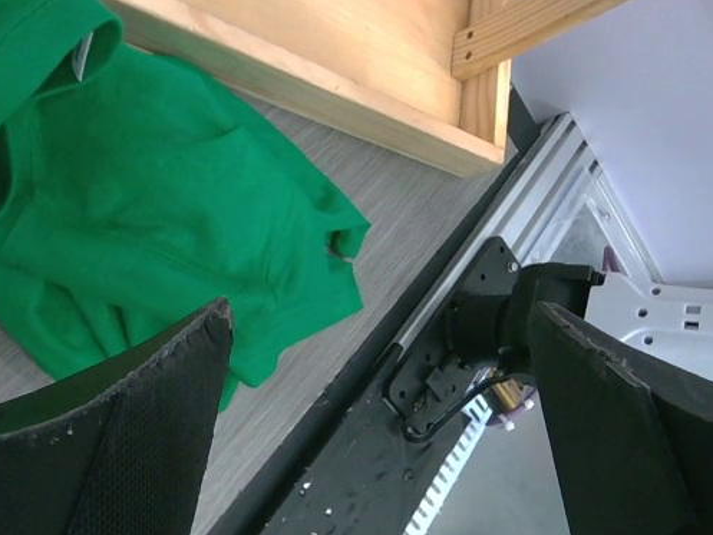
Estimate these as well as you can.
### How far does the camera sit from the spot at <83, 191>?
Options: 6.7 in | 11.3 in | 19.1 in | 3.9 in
11.3 in

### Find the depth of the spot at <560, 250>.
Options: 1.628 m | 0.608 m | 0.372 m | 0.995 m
0.608 m

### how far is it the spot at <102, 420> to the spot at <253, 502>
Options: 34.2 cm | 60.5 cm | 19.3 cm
34.2 cm

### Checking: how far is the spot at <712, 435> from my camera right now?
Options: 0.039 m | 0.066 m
0.066 m

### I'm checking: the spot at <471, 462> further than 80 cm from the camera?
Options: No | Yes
No

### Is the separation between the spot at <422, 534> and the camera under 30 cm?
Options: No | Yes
No

